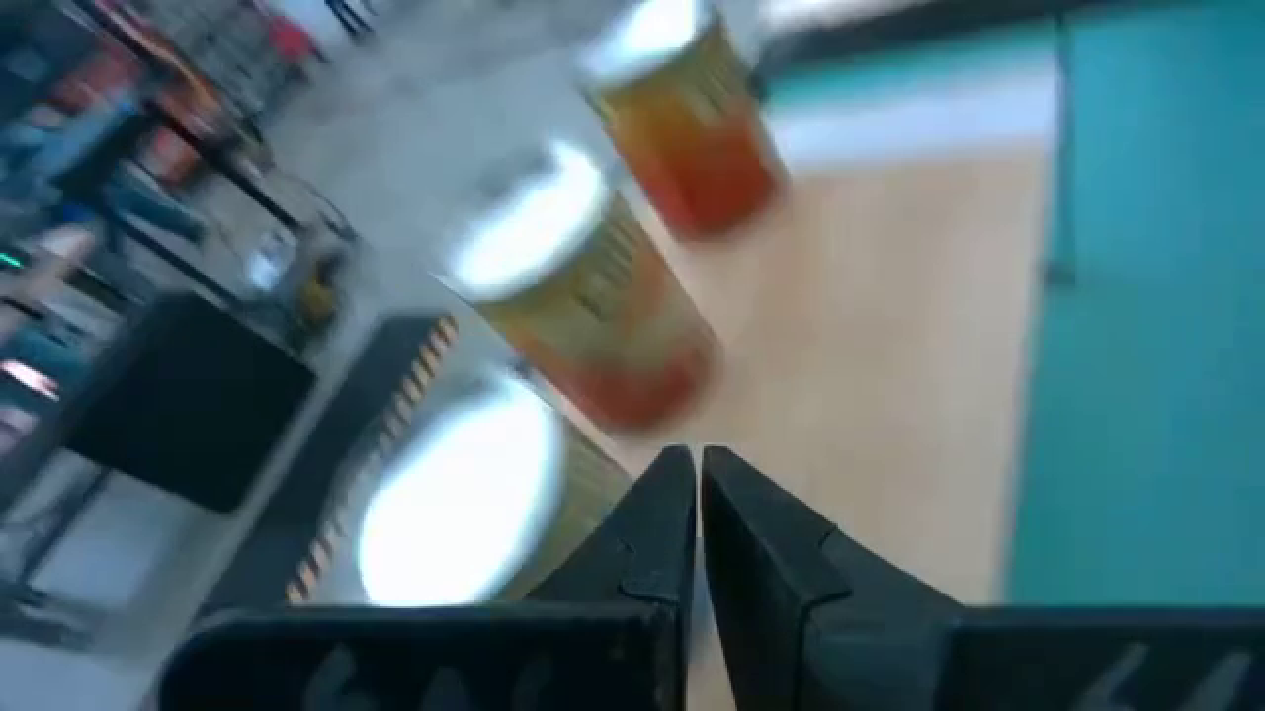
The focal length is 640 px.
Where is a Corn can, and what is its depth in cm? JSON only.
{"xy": [556, 265], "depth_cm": 19.2}
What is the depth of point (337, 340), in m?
2.544
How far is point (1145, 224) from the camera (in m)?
0.360
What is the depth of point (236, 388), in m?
2.166
